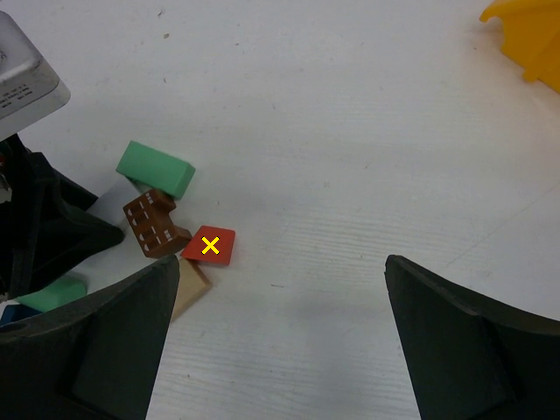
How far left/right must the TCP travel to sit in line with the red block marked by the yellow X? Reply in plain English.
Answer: Taken left-right from the claw, the red block marked by the yellow X is located 5.5 centimeters to the left.
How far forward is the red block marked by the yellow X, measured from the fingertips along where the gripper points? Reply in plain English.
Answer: The axial distance from the jaws to the red block marked by the yellow X is 6.2 centimeters.
